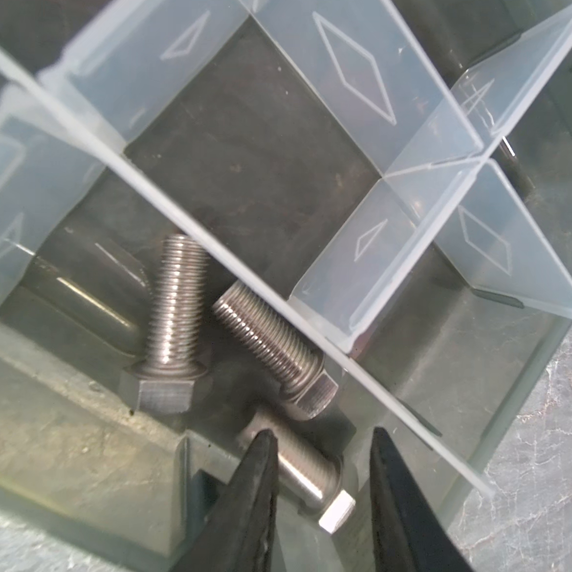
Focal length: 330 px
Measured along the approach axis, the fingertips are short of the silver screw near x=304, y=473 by 0.015 metres.
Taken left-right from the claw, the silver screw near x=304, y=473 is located 0.006 metres to the left.
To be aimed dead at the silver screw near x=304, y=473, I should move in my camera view down.
